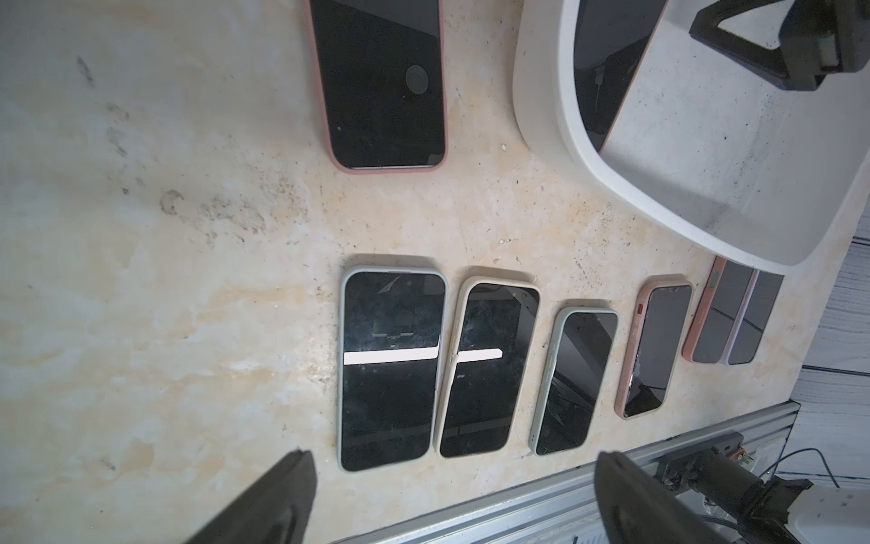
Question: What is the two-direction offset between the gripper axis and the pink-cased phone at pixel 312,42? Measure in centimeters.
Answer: 7 cm to the left, 12 cm up.

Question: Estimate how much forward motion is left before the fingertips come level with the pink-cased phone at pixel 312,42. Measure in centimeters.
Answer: 14 cm.

